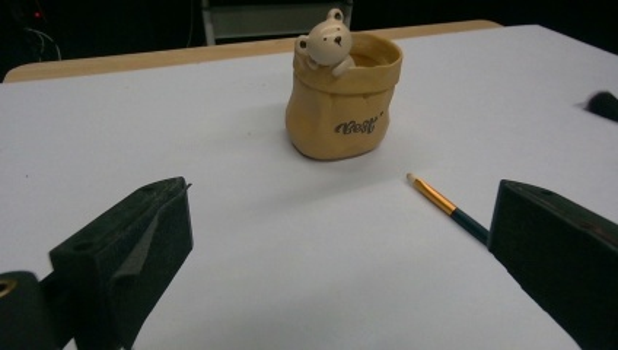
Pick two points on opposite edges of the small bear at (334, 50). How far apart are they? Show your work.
Physical size ≈ 3.3 cm
Edge pixels: (315, 27), (350, 68)
Size in pixels = √((350 − 315)² + (68 − 27)²) = 54 px
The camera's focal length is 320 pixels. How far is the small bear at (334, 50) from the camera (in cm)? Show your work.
Depth = focal length × physical size / size in pixels = 320 × 3.3 / 54 = 19.6 cm
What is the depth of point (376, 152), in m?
0.266
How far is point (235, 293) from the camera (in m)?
0.167
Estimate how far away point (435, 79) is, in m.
0.378
